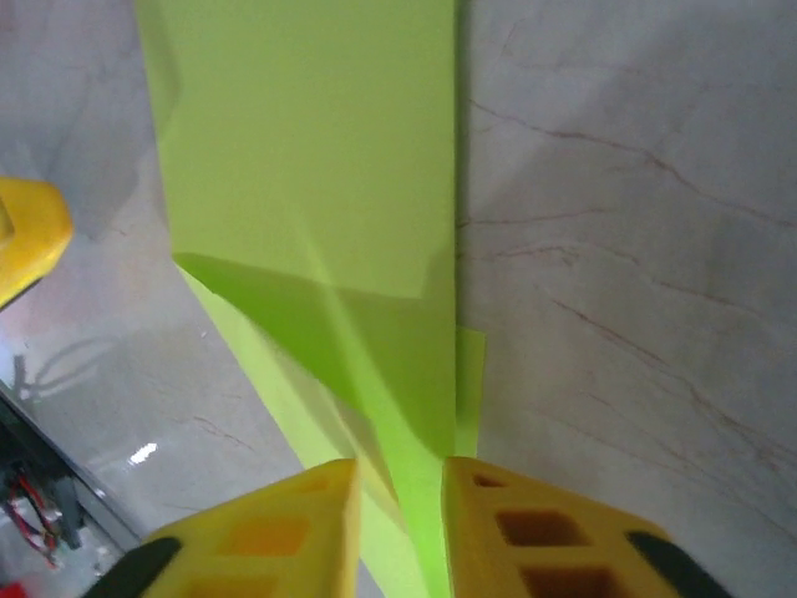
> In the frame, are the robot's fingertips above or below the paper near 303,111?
below
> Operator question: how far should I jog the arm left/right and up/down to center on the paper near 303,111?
left: 0.8 inches and up: 2.5 inches
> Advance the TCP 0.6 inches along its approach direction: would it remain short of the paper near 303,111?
yep
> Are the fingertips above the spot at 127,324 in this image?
nope
